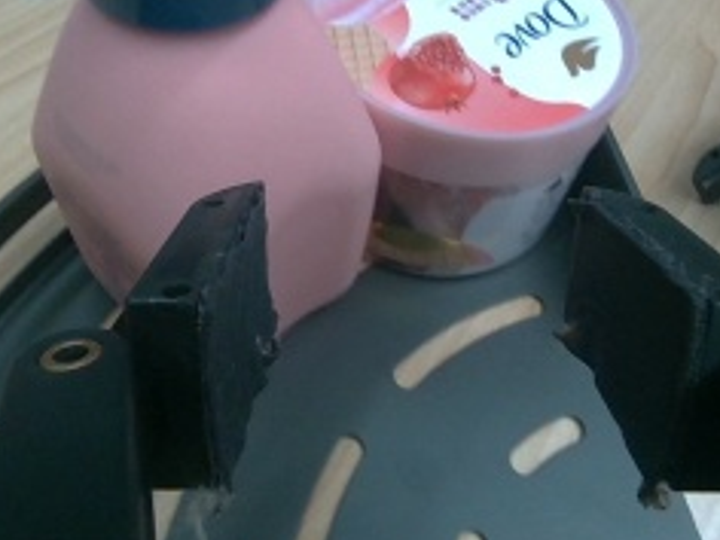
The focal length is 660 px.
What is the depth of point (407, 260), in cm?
21.3
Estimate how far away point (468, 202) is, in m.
0.184
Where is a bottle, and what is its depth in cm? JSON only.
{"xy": [199, 102], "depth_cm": 12.2}
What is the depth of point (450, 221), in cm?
19.2
